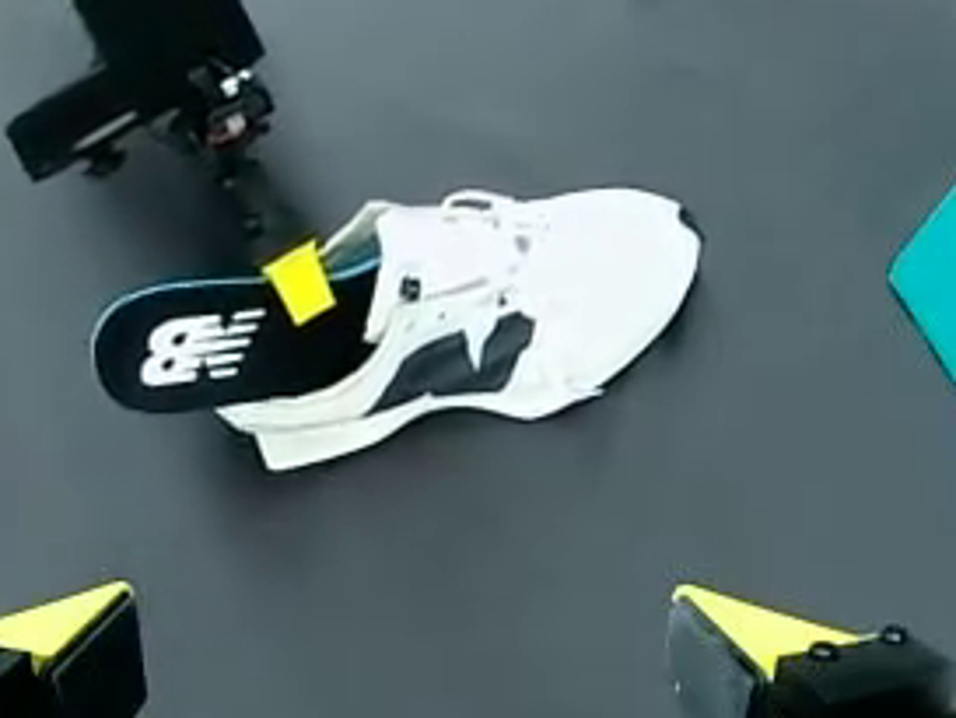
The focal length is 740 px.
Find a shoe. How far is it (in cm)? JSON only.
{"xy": [513, 309], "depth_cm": 37.2}
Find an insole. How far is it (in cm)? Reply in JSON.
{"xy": [208, 344], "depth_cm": 33.7}
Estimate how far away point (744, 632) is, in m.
0.092
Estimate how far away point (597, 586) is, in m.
0.376
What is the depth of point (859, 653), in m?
0.073
